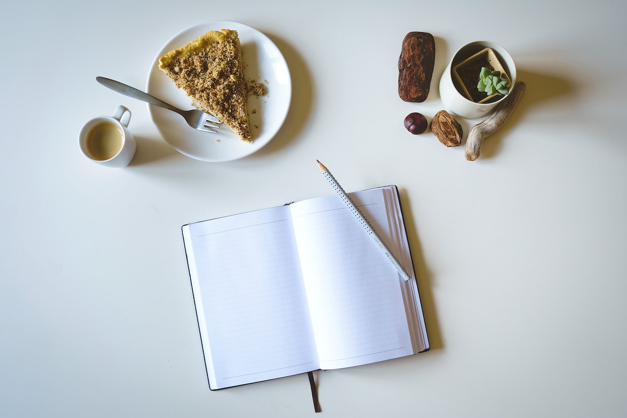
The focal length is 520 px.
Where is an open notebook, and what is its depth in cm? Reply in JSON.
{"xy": [302, 289], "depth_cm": 62.7}
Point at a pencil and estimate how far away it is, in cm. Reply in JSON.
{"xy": [362, 220], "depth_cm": 60.4}
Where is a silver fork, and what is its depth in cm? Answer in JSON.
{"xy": [188, 115], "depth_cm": 62.7}
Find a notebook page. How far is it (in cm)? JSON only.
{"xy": [351, 281], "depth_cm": 61.4}
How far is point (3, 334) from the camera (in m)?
0.645
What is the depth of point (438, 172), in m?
0.643
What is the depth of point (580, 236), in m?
0.643
